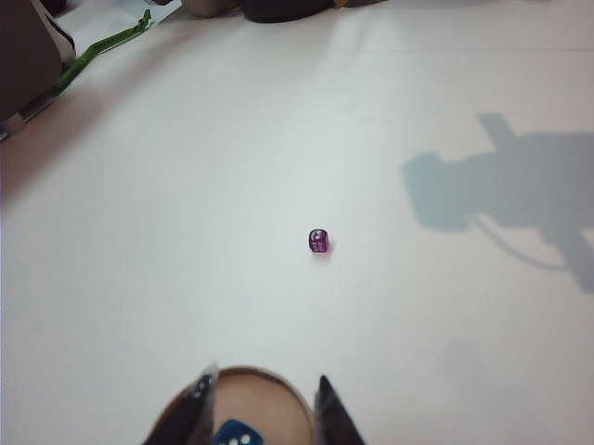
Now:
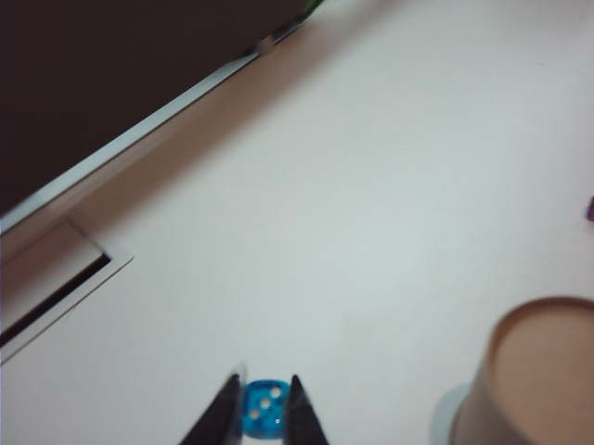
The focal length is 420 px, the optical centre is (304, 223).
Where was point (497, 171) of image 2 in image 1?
[245, 218]
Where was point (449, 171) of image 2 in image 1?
[205, 227]
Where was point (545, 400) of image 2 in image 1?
out of view
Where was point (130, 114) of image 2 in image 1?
out of view
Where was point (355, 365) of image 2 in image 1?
out of view
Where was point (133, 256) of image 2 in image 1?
out of view
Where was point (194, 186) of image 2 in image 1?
out of view
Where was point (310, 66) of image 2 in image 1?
[68, 139]
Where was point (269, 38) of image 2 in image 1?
[18, 117]
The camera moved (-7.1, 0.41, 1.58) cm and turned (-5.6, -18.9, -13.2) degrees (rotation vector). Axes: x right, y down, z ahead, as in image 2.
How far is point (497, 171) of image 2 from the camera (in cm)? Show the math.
Same point in image 1: (245, 218)
Lens distortion: small
Corrected for the turn = (245, 218) rotated by (5.6, 18.9, 13.2) degrees = (391, 179)
Shift in x = 391 - 497 = -106 px
Pixels from centre = 391 - 304 = 87 px
Depth = (focal length · move right - pixels from centre · move ahead) / shift = (420 · (-7.1) - 87 · 1.58) / (-106) = (-2982 - 137.46) / (-106) = -3119.46 / (-106) = 29.4 cm
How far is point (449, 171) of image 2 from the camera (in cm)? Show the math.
Same point in image 1: (205, 227)
Lens distortion: small
Corrected for the turn = (205, 227) rotated by (5.6, 18.9, 13.2) degrees = (351, 180)
Shift in x = 351 - 449 = -98 px
Pixels from centre = 351 - 304 = 47 px
Depth = (focal length · move right - pixels from centre · move ahead) / shift = (420 · (-7.1) - 47 · 1.58) / (-98) = (-2982 - 74.26) / (-98) = -3056.26 / (-98) = 31.2 cm
